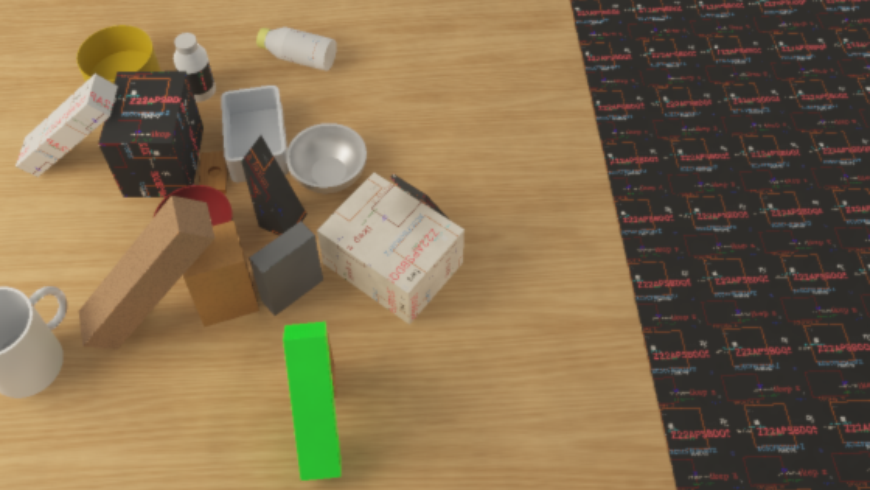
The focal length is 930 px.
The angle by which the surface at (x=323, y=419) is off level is 51°.
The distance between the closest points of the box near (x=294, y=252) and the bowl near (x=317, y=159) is 0.096 m.
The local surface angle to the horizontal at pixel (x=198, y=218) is 42°.
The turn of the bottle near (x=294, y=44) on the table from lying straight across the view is 19°.
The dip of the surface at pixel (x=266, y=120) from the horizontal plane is 0°.
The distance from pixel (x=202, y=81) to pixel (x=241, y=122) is 0.081 m.
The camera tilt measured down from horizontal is 58°.
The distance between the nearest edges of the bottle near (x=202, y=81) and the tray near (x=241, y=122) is 0.047 m.
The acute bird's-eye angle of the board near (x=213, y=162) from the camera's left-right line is 84°.
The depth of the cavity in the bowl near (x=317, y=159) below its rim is 0.038 m.
